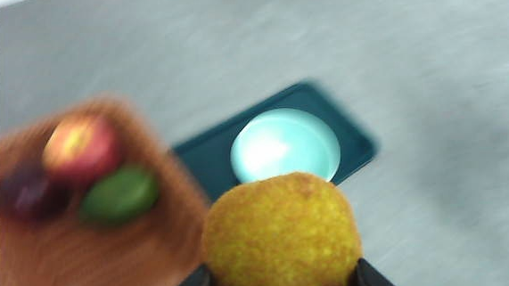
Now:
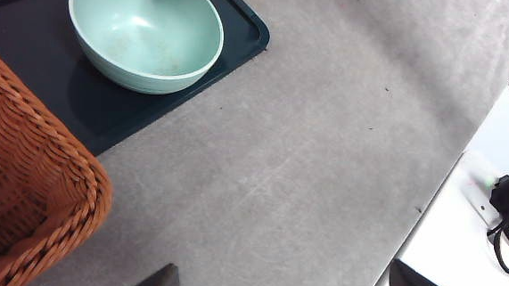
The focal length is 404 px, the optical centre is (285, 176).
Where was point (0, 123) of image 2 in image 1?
[190, 231]
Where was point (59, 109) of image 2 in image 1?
hidden
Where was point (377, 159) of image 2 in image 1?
[474, 256]
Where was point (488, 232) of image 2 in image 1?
out of view
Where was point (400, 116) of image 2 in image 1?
[502, 215]
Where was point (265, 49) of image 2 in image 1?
[372, 160]
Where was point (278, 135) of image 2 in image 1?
[379, 234]
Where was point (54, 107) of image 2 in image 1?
hidden
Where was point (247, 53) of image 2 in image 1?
[357, 166]
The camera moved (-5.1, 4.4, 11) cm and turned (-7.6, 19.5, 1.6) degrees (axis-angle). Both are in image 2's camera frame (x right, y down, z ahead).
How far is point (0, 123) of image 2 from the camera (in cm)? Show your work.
Match in image 1: (190, 231)
Lens distortion: small
Without the rotation = (190, 231) rotated by (7.6, -19.5, -1.6) degrees = (28, 186)
Parallax in y = 186 - 123 = 63 px
Pixels from centre = 186 - 176 = 10 px
Depth = (focal length × move down - pixels from centre × move ahead) / parallax = (404 × 4.4 - 10 × 11) / 63 = (1777.6 - 110) / 63 = 1667.6 / 63 = 26.5 cm
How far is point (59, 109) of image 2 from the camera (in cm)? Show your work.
Match in image 1: hidden, so can't triangulate
Depth ≈ 32.6 cm
